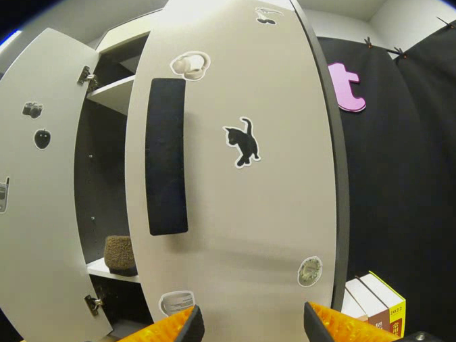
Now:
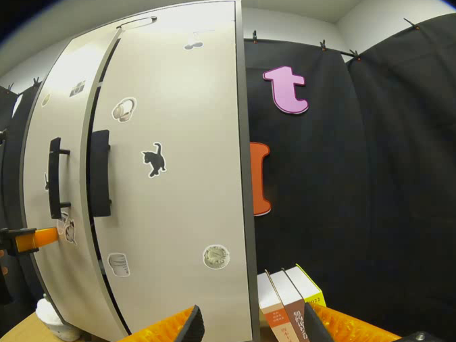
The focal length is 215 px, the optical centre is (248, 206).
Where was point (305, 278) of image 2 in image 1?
[385, 288]
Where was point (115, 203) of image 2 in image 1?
[184, 204]
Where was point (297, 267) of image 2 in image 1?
[372, 275]
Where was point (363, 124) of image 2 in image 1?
[420, 124]
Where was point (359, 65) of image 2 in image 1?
[406, 63]
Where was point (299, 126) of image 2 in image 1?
[360, 125]
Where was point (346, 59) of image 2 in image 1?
[392, 56]
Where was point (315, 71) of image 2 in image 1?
[367, 69]
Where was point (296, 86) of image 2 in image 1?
[351, 83]
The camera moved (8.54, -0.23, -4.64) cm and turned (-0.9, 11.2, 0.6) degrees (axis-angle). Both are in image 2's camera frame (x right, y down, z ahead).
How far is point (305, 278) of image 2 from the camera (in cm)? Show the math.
In image 1: (385, 288)
Lens distortion: too large to triangulate
Depth by eye ≈ 46.4 cm
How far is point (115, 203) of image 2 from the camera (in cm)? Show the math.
In image 1: (184, 204)
Lens distortion: too large to triangulate
Depth by eye ≈ 33.7 cm
